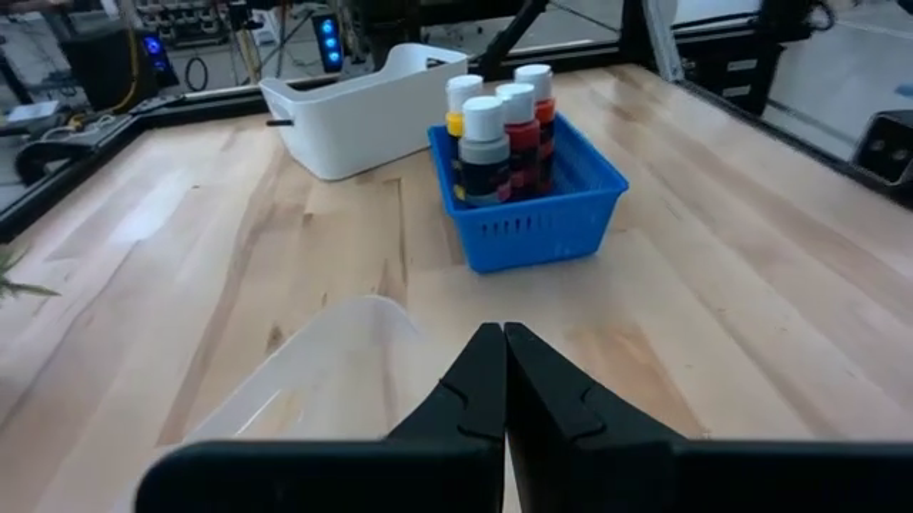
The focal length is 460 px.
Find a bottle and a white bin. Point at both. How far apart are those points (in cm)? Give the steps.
Bottle: at (482, 141), depth: about 29.7 cm
White bin: at (363, 118), depth: about 43.6 cm
Offset across the image: about 12.1 cm
Depth offset = 43.6 - 29.7 = 13.9 cm
Straight-line distance = sqrt(offset across the image^2 + depth offset^2) = sqrt(12.1^2 + 13.9^2) = 18.4 cm
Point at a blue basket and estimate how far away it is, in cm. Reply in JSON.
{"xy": [539, 230], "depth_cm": 29.1}
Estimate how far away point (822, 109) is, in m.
2.504
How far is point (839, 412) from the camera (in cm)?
21.0
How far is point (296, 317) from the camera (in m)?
0.300
